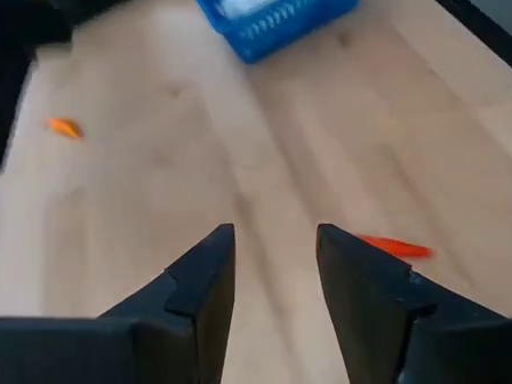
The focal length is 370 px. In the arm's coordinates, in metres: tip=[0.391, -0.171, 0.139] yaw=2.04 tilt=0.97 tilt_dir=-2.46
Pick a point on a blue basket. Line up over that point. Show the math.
Blue basket: pixel (258, 33)
Where the gripper would land: (332, 340)
Gap right in the picture: about -0.028 m
Gap up in the picture: about 0.256 m
Picture right, in the arm's axes = (cos(yaw), sin(yaw)) = (cos(2.04), sin(2.04)) = (-0.452, 0.892)
Picture up, in the arm's axes = (-sin(yaw), cos(yaw)) = (-0.892, -0.452)
Move = gap right * picture right + gap up * picture up = -0.028 * (-0.452, 0.892) + 0.256 * (-0.892, -0.452) = (-0.216, -0.141) m
New position = tip + move = (0.391, -0.171) + (-0.216, -0.141) = (0.175, -0.312) m
Length of the move = sqrt((-0.216)^2 + (-0.141)^2) = 0.258 m
Lined up already (within 0.02 m)? 0.258 >= 0.02, so no
